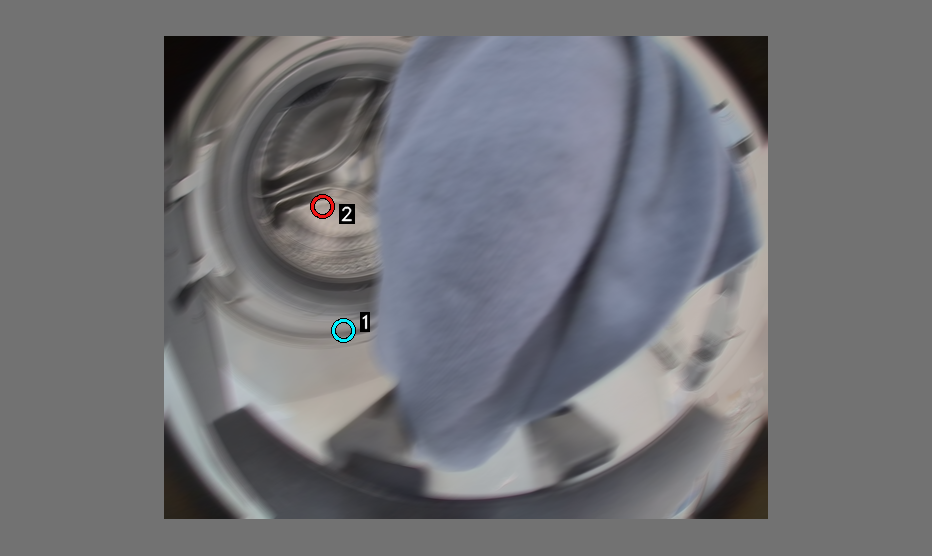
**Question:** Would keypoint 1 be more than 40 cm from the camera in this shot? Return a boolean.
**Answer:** false

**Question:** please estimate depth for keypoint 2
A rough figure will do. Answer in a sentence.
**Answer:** The camera's distance to keypoint 2 comes out to 30 cm.

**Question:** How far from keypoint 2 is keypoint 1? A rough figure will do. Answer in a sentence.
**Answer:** Keypoint 1 and keypoint 2 sit about 31 cm from each other.

